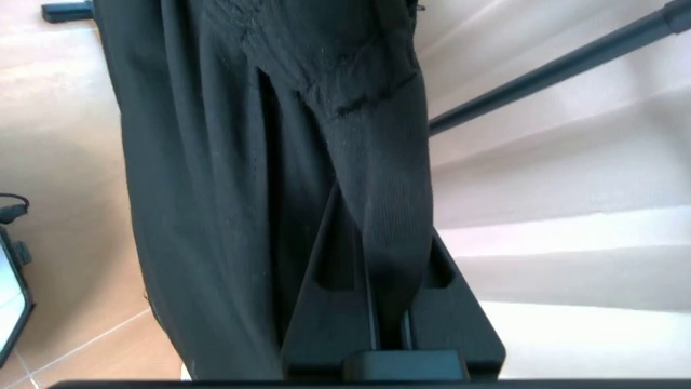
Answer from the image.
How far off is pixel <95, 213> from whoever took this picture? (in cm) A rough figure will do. About 93 cm.
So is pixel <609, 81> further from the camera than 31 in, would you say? No
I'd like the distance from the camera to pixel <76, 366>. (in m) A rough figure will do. The camera is 0.84 m from pixel <76, 366>.
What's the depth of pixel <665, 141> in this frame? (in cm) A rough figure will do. Its depth is about 43 cm.
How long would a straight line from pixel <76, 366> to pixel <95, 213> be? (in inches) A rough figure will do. Around 15 in.
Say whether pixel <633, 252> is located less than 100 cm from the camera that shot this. Yes
